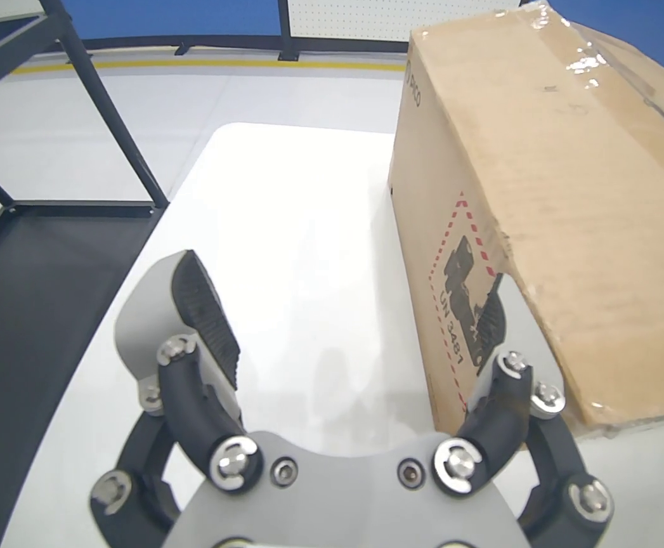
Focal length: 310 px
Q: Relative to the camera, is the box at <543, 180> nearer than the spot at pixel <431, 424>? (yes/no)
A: yes
